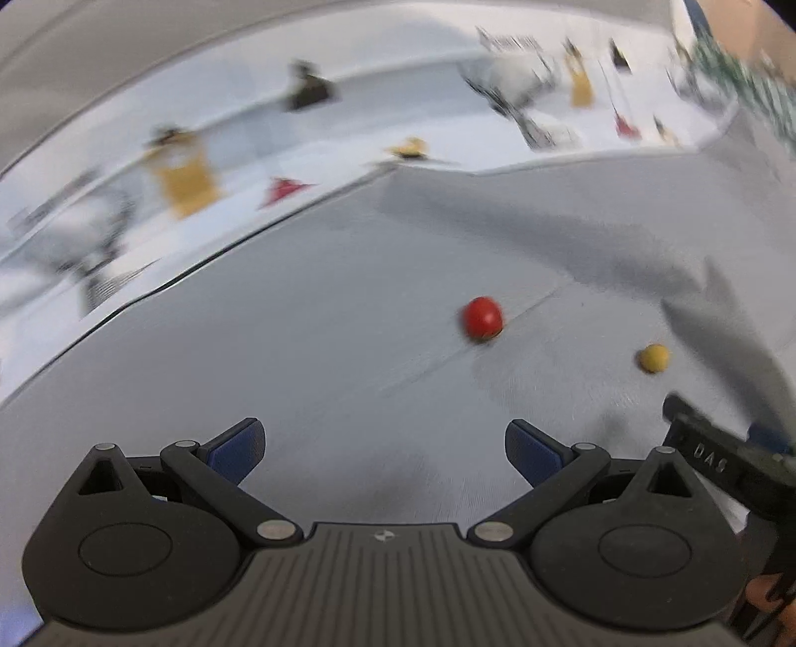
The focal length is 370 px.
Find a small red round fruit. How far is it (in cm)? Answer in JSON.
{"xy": [481, 319], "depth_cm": 27.8}
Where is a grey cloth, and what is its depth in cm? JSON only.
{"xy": [324, 349], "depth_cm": 28.2}
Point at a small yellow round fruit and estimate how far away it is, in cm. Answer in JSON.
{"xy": [653, 359], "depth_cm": 25.5}
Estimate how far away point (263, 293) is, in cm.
31.1
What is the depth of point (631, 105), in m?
0.504
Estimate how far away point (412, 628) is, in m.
0.038
